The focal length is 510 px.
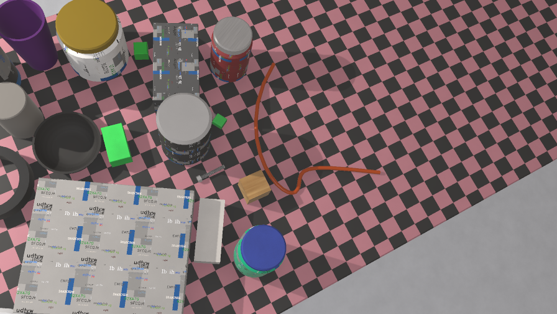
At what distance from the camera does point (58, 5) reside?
1.62 m

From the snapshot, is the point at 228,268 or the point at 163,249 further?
the point at 228,268

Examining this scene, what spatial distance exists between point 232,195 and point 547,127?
0.56m

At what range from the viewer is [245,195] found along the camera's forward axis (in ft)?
2.46

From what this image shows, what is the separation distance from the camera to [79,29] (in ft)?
2.28

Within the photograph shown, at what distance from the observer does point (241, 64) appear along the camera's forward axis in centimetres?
76.0

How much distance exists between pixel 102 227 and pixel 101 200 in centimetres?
3.6

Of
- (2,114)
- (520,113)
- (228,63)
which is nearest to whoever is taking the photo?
(2,114)

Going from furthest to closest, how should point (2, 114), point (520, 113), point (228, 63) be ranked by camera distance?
point (520, 113) > point (228, 63) > point (2, 114)

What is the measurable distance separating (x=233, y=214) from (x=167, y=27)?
29.3cm

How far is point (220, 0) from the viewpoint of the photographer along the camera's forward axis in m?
0.86

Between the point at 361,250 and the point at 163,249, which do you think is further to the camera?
the point at 361,250

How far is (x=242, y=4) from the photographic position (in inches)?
33.86

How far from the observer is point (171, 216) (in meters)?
0.69

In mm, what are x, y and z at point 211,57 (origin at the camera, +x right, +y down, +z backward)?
(-102, -151, -771)

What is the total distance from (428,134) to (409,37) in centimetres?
18.1

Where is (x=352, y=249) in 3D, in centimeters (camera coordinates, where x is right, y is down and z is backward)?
(11.2, 14.1, -77.0)

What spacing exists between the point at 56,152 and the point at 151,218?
0.615 ft

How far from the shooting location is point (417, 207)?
805 millimetres

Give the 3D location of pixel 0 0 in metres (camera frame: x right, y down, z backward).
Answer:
(-0.878, -0.491, -1.595)

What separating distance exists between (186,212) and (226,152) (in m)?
0.13

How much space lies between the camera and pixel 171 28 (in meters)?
0.74

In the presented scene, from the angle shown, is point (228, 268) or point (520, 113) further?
point (520, 113)
